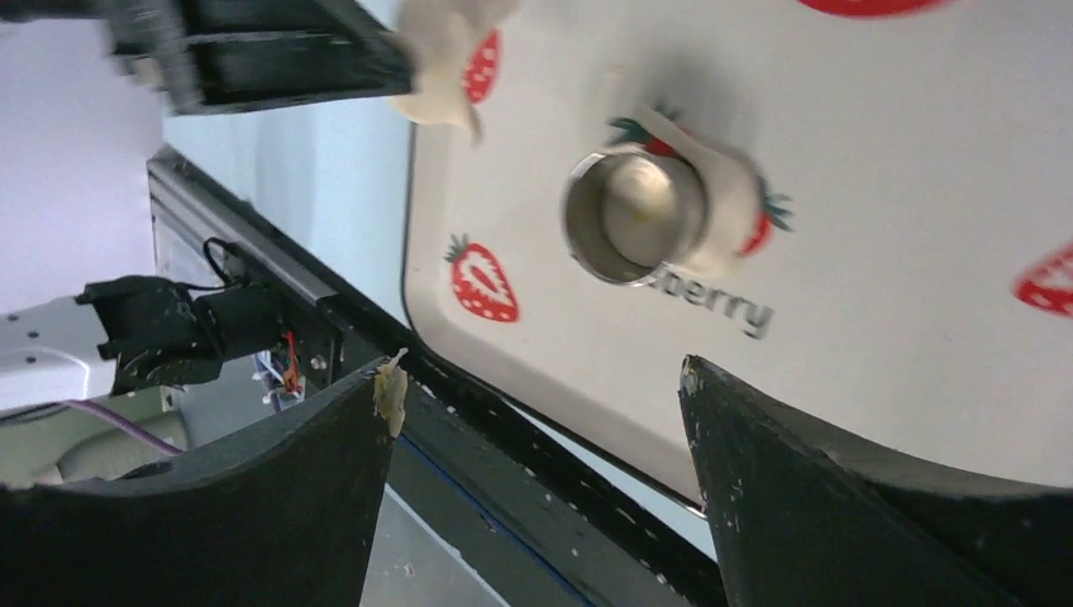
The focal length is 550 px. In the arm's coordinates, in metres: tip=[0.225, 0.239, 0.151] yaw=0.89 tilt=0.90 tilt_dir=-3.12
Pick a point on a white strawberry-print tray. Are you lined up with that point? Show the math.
White strawberry-print tray: pixel (888, 315)
Where the gripper would land if lowered vertically: (724, 289)
Offset right in the picture ≈ 0.066 m
Offset up in the picture ≈ -0.002 m
Picture right, in the arm's axes = (cos(yaw), sin(yaw)) = (cos(0.89), sin(0.89)) = (0.629, 0.777)
Picture up, in the arm's axes = (-sin(yaw), cos(yaw)) = (-0.777, 0.629)
Move = offset right × picture right + offset up × picture up = 0.066 × (0.629, 0.777) + (-0.002) × (-0.777, 0.629) = (0.043, 0.050) m
Goal = tip + move = (0.225, 0.239) + (0.043, 0.050) = (0.268, 0.289) m
Distance to move = √(0.043² + 0.050²) = 0.066 m
Lined up (within 0.02 m)? 0.066 ≥ 0.02, so no
